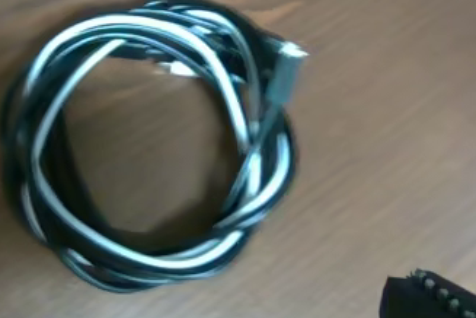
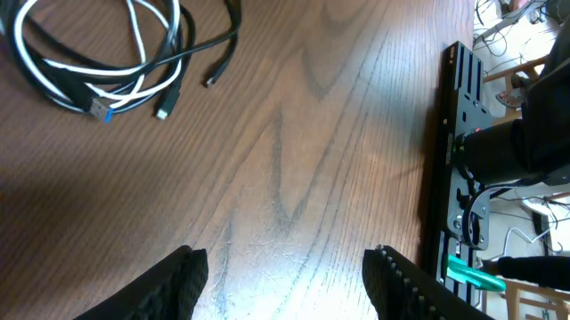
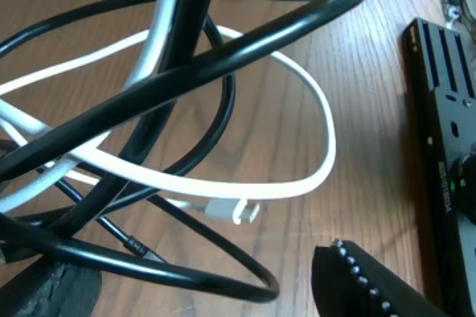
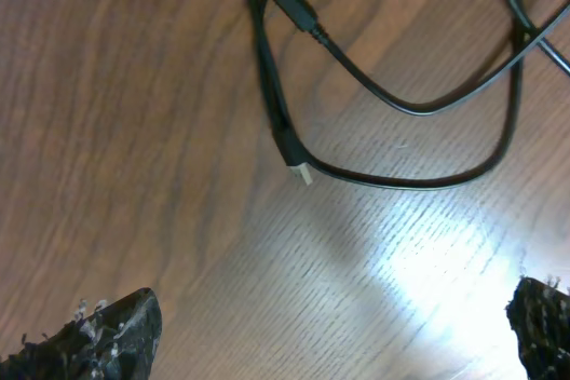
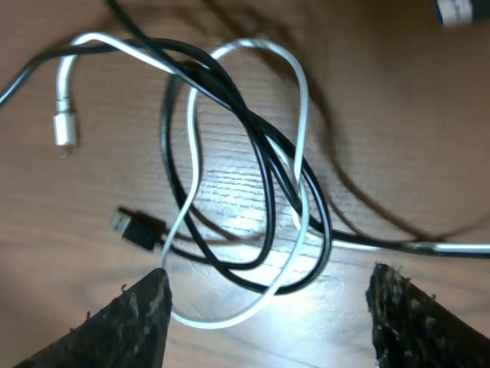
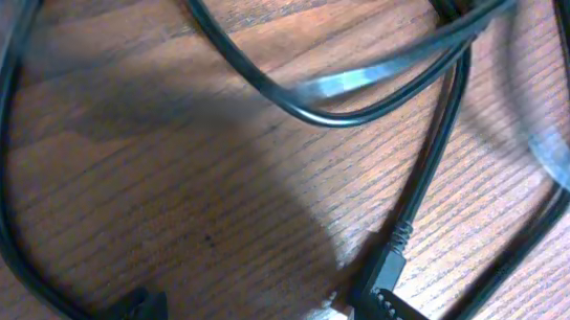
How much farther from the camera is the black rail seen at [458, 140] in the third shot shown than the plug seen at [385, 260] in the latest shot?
9.9 in

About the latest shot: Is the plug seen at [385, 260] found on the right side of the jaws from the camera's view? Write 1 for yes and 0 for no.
1

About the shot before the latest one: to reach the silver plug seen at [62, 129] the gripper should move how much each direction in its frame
left 4.7 in / up 0.8 in / forward 4.6 in

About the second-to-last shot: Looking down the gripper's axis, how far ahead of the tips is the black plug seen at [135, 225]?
4.1 in

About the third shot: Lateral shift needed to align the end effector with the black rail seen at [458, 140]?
right 8.2 in

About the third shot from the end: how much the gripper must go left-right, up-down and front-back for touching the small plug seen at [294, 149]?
left 0.7 in / up 0.5 in / forward 4.6 in

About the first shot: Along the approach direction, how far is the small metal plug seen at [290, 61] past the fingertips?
4.7 in

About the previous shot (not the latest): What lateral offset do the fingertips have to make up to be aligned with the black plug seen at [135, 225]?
left 3.2 in

